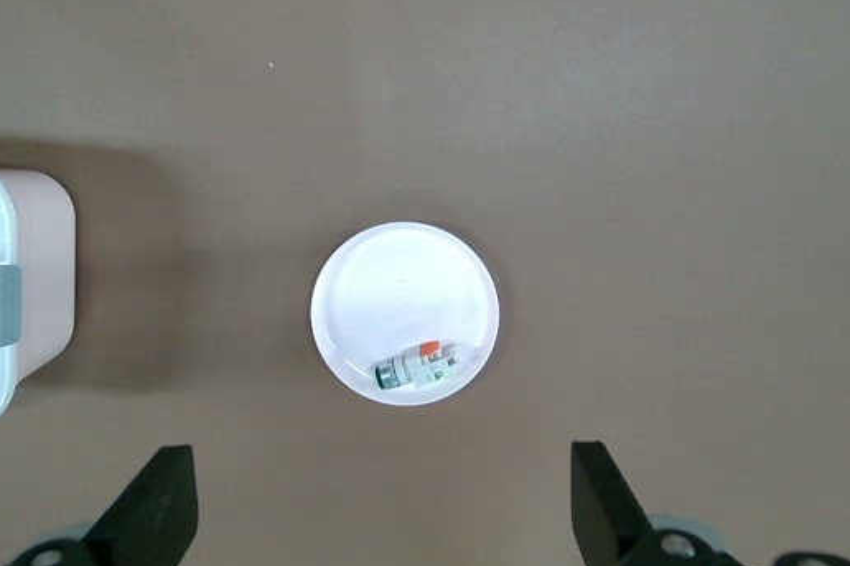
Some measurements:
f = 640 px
Measured from the camera, the pink plate is 63 centimetres away.
The span of the pink plate from edge to edge is 19 centimetres.
